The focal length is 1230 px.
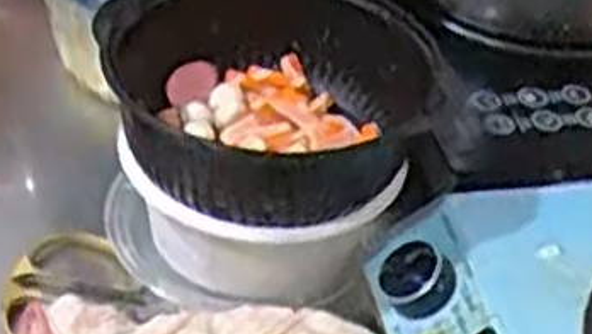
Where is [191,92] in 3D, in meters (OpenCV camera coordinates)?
(-0.067, -0.047, 0.783)

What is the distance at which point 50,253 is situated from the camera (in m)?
0.769

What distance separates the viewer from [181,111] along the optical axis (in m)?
0.760

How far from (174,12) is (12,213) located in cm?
27.1

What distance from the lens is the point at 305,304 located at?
29.29 inches

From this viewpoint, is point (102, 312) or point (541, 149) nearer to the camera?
point (102, 312)

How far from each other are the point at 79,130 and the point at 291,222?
0.955 feet

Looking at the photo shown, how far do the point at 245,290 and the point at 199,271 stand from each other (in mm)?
29

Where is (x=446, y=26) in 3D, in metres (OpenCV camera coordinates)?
(0.112, -0.105, 0.915)

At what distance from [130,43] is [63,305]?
167mm

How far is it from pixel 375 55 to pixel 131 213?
0.606 feet

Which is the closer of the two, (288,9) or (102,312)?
(102,312)

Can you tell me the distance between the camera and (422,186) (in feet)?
2.378

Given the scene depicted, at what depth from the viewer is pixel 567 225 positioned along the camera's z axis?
28.29 inches

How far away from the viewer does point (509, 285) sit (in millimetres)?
687

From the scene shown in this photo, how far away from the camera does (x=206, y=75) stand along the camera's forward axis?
0.780 metres

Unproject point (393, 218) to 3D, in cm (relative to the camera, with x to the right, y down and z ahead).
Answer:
(5.7, 3.0, 72.4)

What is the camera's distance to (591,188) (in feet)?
2.465

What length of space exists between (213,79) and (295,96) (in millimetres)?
53

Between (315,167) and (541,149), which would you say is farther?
(541,149)

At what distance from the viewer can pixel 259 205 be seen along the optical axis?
670 mm
